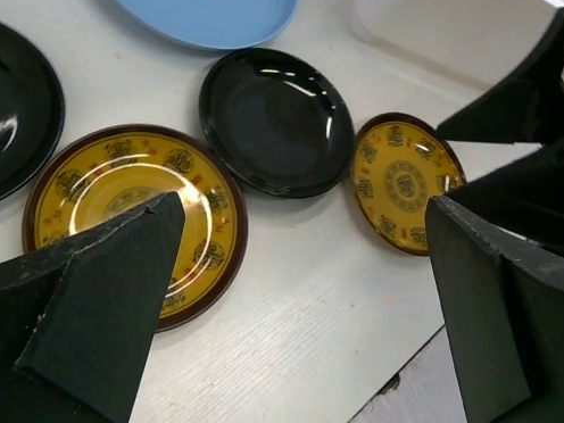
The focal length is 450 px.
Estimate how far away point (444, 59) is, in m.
0.528
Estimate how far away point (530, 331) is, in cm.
7.6
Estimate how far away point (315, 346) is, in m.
0.362
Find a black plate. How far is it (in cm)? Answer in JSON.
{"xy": [275, 121], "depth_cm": 41.1}
